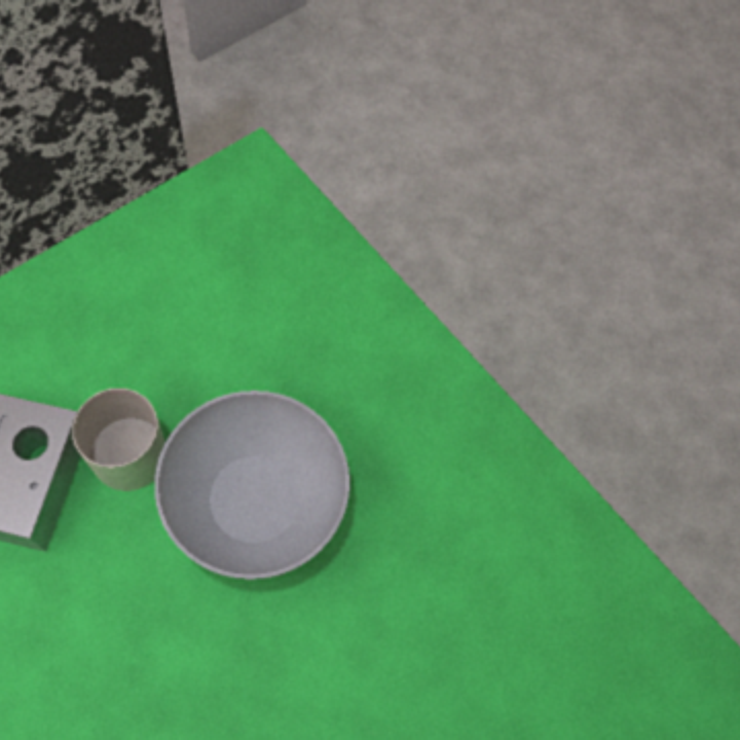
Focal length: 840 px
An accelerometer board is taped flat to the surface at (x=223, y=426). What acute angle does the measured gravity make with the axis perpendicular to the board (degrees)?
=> ~53 deg
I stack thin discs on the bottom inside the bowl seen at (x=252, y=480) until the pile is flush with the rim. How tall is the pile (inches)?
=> ~2 in
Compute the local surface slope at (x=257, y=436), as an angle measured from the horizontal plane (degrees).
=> ~42 deg
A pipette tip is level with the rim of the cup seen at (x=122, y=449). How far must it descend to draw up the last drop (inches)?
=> ~3 in
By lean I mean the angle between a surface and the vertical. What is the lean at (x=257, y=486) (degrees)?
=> ~90 deg
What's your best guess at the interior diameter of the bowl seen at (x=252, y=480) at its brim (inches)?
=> ~7 in
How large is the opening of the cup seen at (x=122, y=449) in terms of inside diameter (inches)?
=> ~3 in
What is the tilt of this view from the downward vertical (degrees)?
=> ~25 deg
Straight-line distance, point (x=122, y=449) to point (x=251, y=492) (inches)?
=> ~5 in
